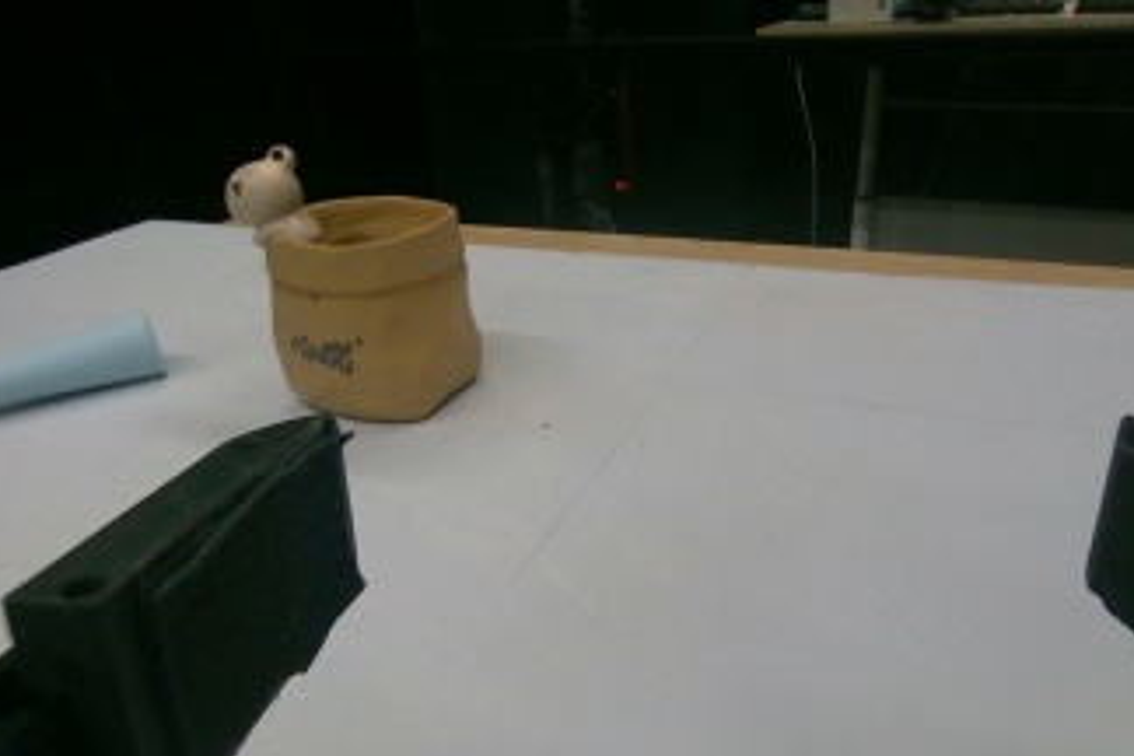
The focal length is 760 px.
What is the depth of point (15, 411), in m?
0.343
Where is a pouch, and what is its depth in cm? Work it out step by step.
Location: (369, 306)
Opposite edges: (275, 325), (466, 297)
Span in the image = sqrt((466 - 275)**2 + (325 - 297)**2) = 193 px
Real span ~ 7.6 cm
Distance = focal length * real span / span in the image = 760 * 7.6 / 193 = 29.9 cm
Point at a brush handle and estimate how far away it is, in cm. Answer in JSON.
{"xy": [40, 372], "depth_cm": 33.9}
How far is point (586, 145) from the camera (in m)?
1.969
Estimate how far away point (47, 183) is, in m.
0.999
